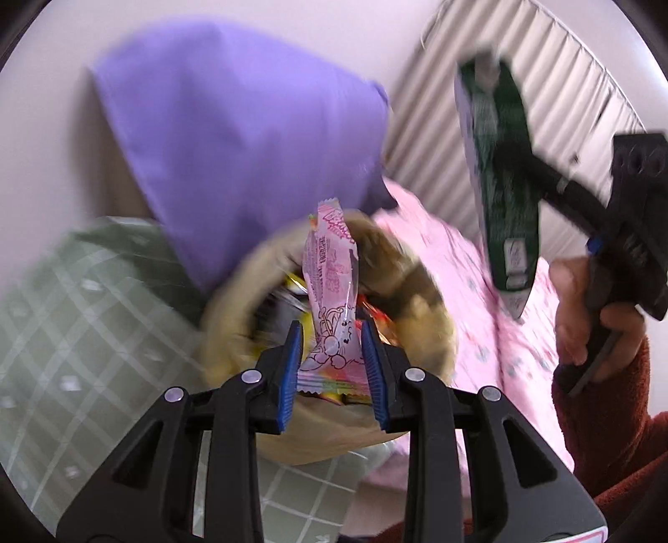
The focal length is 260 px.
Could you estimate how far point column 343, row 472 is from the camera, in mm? It's roughly 218 mm from the lens.
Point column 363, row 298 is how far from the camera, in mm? Estimated at 290 mm.
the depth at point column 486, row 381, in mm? About 748 mm.
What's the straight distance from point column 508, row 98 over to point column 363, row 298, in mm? ~244 mm
